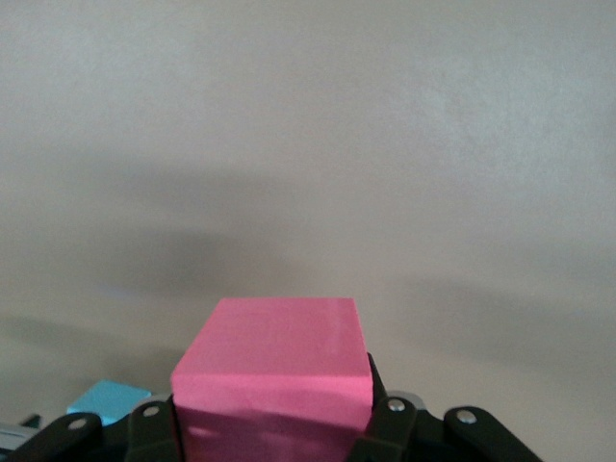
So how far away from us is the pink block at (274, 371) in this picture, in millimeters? ~108 mm.
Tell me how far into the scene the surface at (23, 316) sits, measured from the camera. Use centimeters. ~41.3 cm.
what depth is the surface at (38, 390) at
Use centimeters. ~43.4 cm.
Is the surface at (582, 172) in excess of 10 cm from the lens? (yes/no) Yes.
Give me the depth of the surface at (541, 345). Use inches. ~14.5 in.
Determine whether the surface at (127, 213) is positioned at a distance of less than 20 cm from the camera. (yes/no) No.
